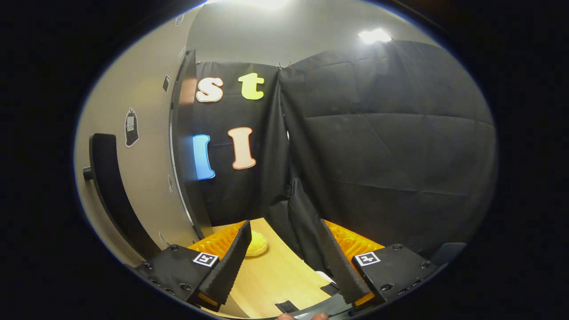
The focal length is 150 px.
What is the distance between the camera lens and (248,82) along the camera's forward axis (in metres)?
0.847

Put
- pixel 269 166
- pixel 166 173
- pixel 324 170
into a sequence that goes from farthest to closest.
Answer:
pixel 269 166 > pixel 324 170 > pixel 166 173

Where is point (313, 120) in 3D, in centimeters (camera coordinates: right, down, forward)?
(15.4, -27.2, 74.6)

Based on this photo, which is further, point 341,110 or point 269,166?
point 269,166

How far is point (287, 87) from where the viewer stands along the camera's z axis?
878 mm

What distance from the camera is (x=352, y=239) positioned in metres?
0.092

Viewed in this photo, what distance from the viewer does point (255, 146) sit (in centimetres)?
94.1

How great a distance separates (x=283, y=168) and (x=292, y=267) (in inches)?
28.08

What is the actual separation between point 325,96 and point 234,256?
2.662ft

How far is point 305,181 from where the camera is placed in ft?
3.010

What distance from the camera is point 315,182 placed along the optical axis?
822 mm

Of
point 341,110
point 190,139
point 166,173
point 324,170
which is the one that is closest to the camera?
point 166,173

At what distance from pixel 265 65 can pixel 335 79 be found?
0.657 metres

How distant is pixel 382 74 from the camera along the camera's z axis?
415 mm

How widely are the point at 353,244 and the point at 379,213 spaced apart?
0.607 metres

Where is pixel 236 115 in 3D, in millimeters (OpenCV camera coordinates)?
(-331, -358, 844)

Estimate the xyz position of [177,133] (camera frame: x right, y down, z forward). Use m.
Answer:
(-0.272, -0.084, 0.268)

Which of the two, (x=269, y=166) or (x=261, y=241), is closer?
(x=261, y=241)

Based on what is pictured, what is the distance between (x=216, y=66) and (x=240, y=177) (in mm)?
976

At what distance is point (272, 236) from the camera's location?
67.7 cm

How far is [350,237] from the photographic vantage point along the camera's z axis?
9.6 centimetres

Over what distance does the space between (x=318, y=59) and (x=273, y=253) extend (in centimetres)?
127.4

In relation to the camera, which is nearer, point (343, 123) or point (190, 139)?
point (190, 139)
